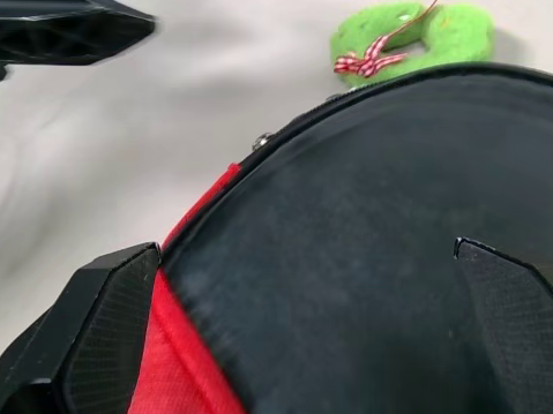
Operator: What depth would a depth sensor at the camera report for the table tennis paddle @ (403, 287)?
a: 3.2 inches
b: 1.8 inches
c: 1.0 inches
d: 5.8 inches
Robot: d
Operator: What depth would a depth sensor at the camera report for the surface at (402, 276)?
a: 5.8 inches
b: 10.7 inches
Robot: a
Operator: What depth would a depth sensor at the camera report for the surface at (60, 174)?
a: 10.5 inches
b: 16.9 inches
Robot: a
